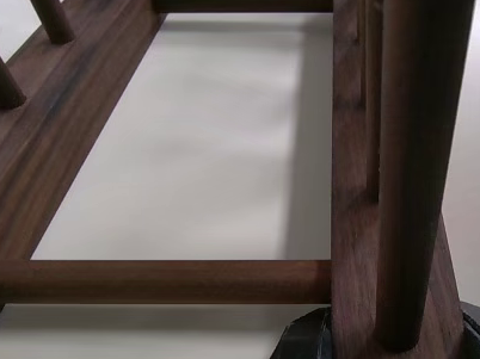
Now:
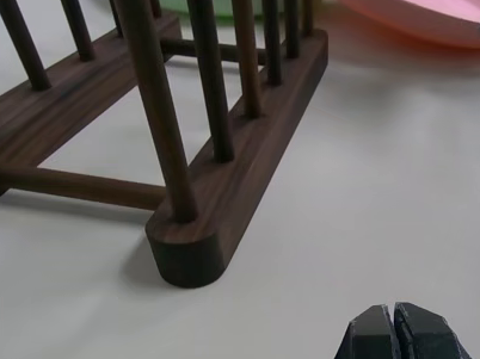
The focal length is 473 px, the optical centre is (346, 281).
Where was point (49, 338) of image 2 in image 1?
out of view
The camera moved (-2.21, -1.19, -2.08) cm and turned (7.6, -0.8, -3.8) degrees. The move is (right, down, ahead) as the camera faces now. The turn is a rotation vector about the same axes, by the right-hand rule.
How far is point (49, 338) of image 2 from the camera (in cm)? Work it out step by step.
In image 1: out of view, so can't triangulate
Estimated depth: about 14.2 cm
